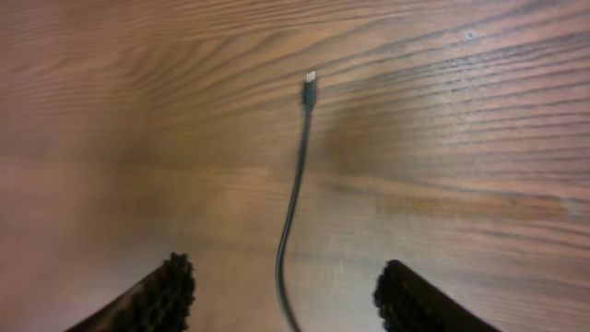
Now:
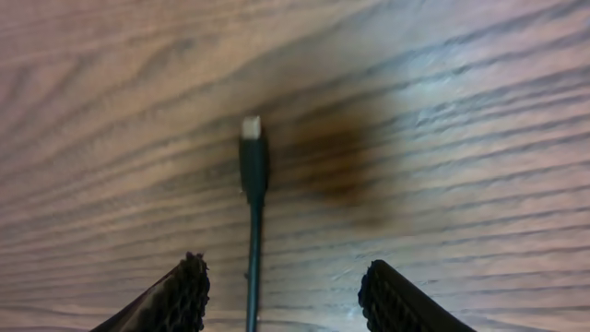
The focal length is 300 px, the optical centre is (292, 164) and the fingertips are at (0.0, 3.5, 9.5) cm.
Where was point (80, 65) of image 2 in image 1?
[226, 41]
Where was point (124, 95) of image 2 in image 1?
[246, 57]
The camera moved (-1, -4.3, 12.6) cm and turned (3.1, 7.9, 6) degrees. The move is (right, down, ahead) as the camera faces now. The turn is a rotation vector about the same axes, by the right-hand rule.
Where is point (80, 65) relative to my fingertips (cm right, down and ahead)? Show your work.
Same point in image 1: (226, 41)
Lens distortion: small
Corrected for the turn = (226, 41) rotated by (-3.1, -7.9, -6) degrees = (171, 65)
Shift in x = 171 − 80 = 91 px
Pixels from centre = 171 − 292 = -121 px
Depth = (focal length × move right − pixels from centre × move ahead) / shift = (300 × (-1) − (-121) × 12.6) / 91 = (-300 − (-1524.6)) / 91 = 1224.6 / 91 = 13.5 cm
Right of the camera ≈ -9.7 cm
Down from the camera ≈ -4.5 cm
Offset = (right, down, depth) − fingertips = (-9.7, -4.5, 13.5) − (0.0, 3.5, 9.5) = (-9.7, -8.0, 4.0) cm
Between the fingers? no
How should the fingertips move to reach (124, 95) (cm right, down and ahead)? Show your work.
Same point in image 1: (246, 57)
Lens distortion: small
Corrected for the turn = (246, 57) rotated by (-3.1, -7.9, -6) degrees = (193, 79)
Shift in x = 193 − 124 = 69 px
Pixels from centre = 193 − 292 = -99 px
Depth = (focal length × move right − pixels from centre × move ahead) / shift = (300 × (-1) − (-99) × 12.6) / 69 = (-300 − (-1247.4)) / 69 = 947.4 / 69 = 13.7 cm
Right of the camera = (x − centre x) × depth / focal length = (124 − 292) × 13.7 / 300 = -7.7 cm
Down from the camera = (y − centre y) × depth / focal length = (95 − 164) × 13.7 / 300 = -3.2 cm
Offset = (right, down, depth) − fingertips = (-7.7, -3.2, 13.7) − (0.0, 3.5, 9.5) = (-7.7, -6.7, 4.2) cm
Between the fingers? no
